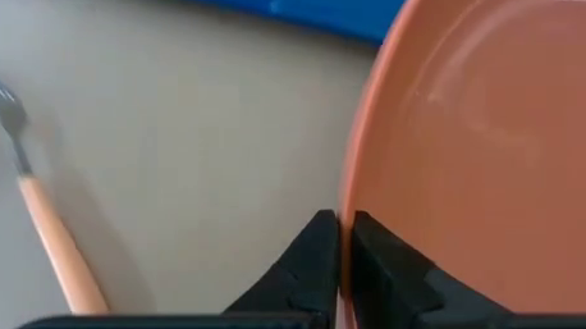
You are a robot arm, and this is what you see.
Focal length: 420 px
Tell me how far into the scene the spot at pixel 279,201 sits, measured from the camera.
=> 26.4 centimeters.
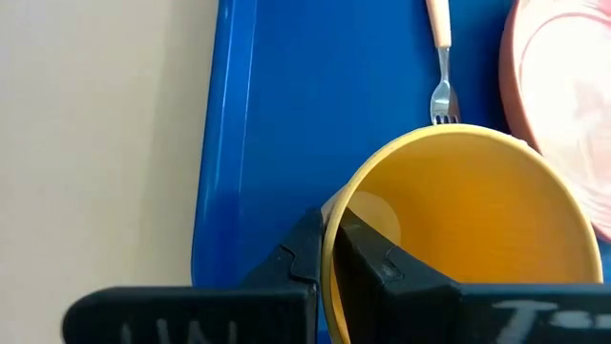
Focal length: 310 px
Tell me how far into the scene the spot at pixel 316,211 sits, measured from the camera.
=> 10.1 centimeters.
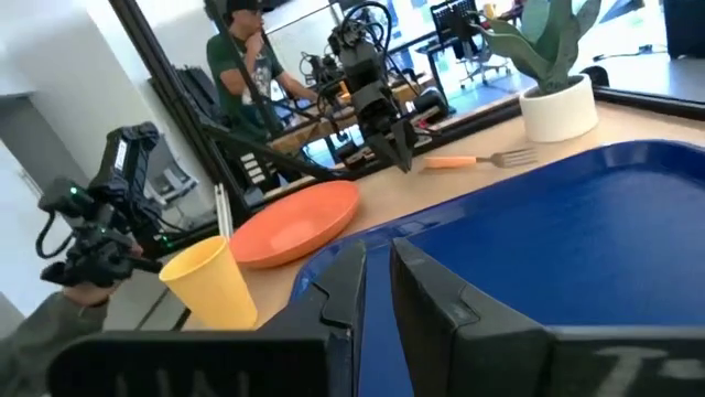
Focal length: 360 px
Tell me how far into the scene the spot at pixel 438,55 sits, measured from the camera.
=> 424.1 centimeters.
